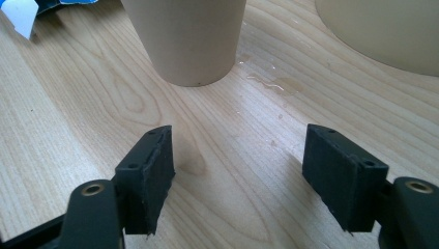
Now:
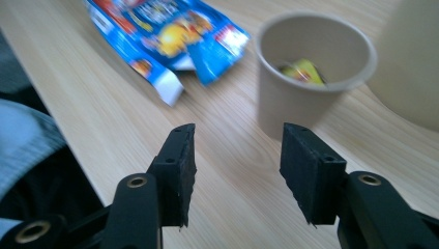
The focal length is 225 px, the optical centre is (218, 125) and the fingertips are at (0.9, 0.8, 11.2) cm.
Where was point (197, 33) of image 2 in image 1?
out of view
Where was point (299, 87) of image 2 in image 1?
out of view
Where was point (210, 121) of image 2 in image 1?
[84, 59]
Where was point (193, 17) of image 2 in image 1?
out of view
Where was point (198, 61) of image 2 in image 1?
out of view
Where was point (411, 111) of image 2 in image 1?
[371, 41]
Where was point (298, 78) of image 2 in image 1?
out of view
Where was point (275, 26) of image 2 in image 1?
out of view
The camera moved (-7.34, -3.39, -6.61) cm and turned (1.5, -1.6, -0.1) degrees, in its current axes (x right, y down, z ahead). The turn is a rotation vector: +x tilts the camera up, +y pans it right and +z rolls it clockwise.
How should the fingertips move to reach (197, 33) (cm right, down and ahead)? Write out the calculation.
In image 1: out of view, so can't triangulate
Depth by eye ≈ 23.6 cm
Right of the camera = (x − centre x) × depth / focal length = (197 − 218) × 23.6 / 225 = -2.2 cm
Down from the camera = (y − centre y) × depth / focal length = (33 − 125) × 23.6 / 225 = -9.6 cm
Offset = (right, down, depth) − fingertips = (-2.2, -9.6, 23.6) − (0.9, 0.8, 11.2) = (-3.1, -10.4, 12.4) cm
Between the fingers? no
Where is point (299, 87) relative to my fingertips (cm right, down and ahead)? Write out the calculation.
In image 1: out of view, so can't triangulate
Depth by eye ≈ 12.6 cm
Right of the camera = (x − centre x) × depth / focal length = (299 − 218) × 12.6 / 225 = 4.5 cm
Down from the camera = (y − centre y) × depth / focal length = (87 − 125) × 12.6 / 225 = -2.1 cm
Offset = (right, down, depth) − fingertips = (4.5, -2.1, 12.6) − (0.9, 0.8, 11.2) = (3.6, -2.9, 1.4) cm
Between the fingers? no
